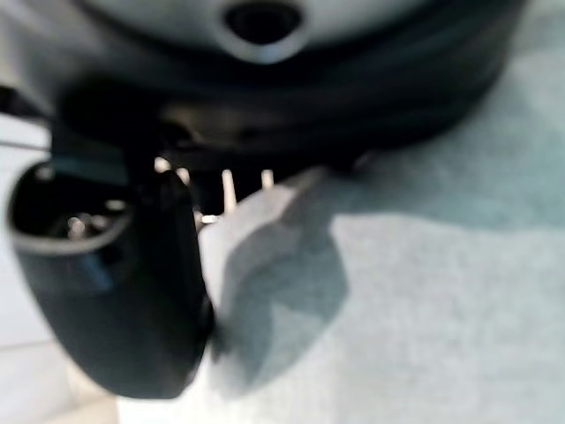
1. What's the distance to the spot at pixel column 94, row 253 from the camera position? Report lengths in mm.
58
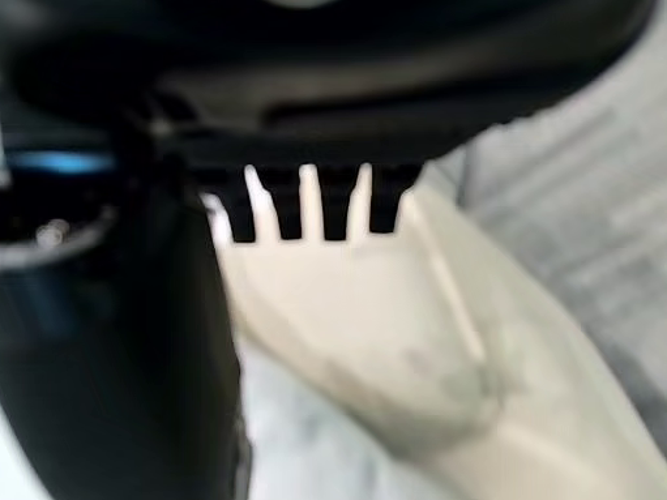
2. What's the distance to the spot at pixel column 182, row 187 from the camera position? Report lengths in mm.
75
